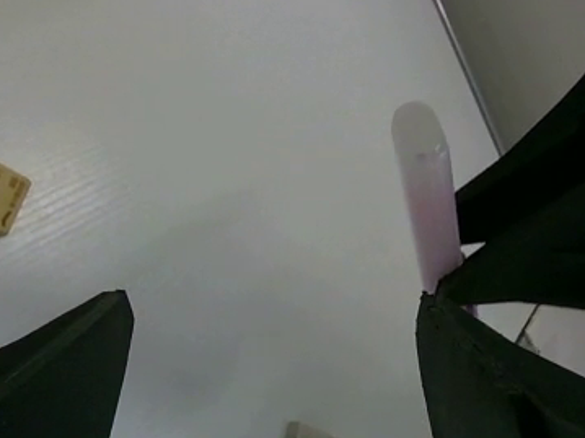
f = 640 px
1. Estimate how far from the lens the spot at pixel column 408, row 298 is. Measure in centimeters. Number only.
55.7
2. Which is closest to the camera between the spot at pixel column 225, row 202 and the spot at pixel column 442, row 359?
spot at pixel column 442, row 359
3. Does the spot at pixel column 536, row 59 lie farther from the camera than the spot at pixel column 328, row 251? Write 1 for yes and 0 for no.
1
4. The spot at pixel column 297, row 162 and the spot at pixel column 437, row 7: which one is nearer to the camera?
spot at pixel column 297, row 162
